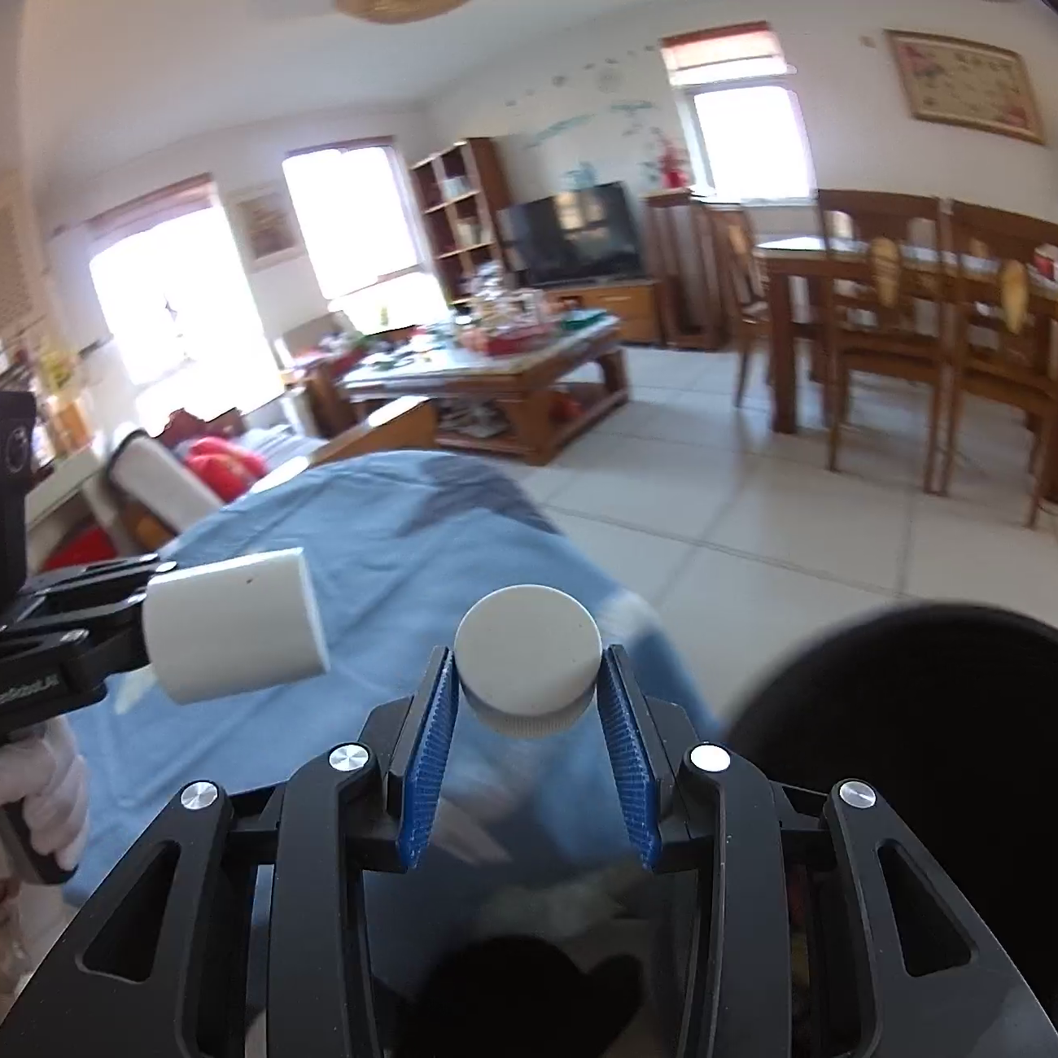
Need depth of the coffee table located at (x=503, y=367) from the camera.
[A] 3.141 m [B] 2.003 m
[B] 2.003 m
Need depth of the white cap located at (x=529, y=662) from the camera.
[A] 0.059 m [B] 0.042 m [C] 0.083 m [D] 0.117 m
[D] 0.117 m
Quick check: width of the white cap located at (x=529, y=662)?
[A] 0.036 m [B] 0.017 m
[A] 0.036 m
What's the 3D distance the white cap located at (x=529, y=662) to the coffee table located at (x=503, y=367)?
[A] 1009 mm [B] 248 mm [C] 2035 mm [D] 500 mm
[C] 2035 mm
